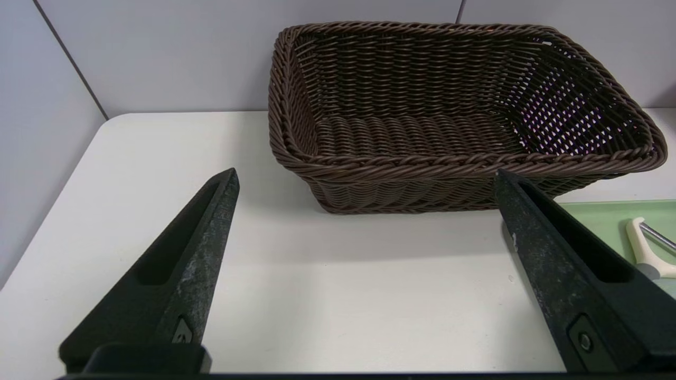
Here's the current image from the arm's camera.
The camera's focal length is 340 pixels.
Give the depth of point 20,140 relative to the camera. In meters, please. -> 0.293 m.
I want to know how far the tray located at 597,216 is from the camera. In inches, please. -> 12.7 in.
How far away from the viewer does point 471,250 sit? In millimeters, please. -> 300 mm.
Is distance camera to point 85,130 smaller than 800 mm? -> Yes.
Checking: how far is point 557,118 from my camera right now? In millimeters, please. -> 335 mm.
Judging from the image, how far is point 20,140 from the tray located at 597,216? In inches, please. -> 20.8 in.
